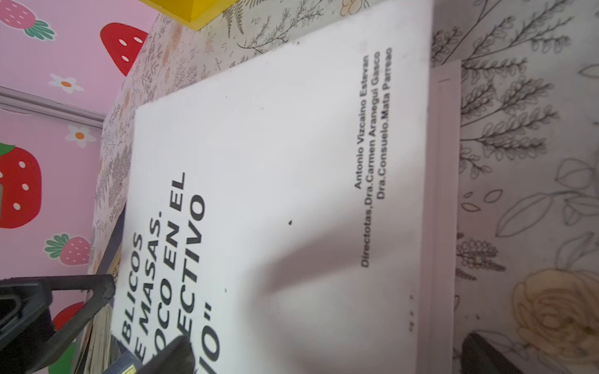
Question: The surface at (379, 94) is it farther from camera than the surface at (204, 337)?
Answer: No

